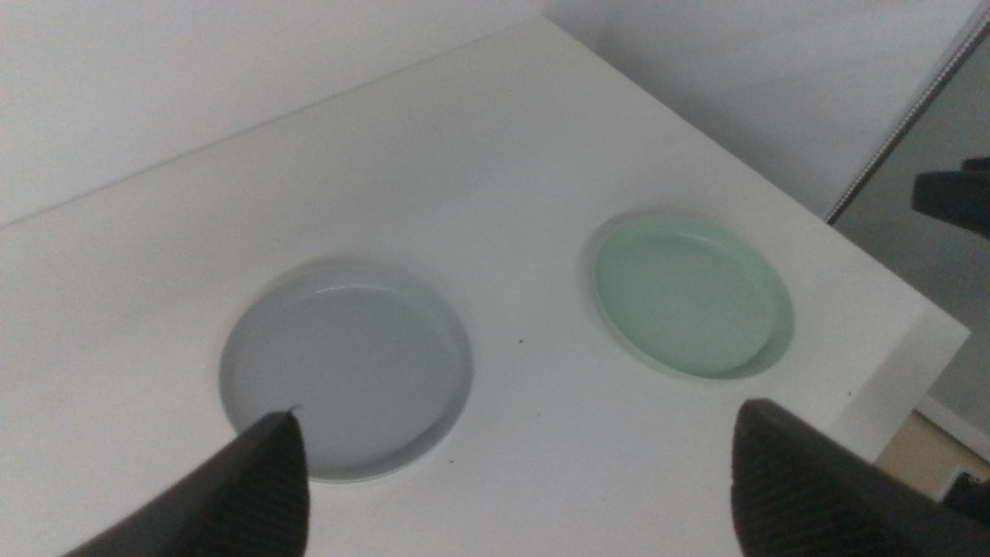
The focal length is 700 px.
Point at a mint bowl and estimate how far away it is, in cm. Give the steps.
Position in the image: (692, 294)
Opposite edges: (592, 242), (787, 347)
Size in the image = √((787 − 592)² + (347 − 242)²) = 221 px
Real size ≈ 19.7 cm
Depth = focal length × real size / size in the image = 700 × 19.7 / 221 = 62.4 cm
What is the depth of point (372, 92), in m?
0.761
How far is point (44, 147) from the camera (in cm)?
56.2
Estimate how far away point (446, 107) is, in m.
0.763
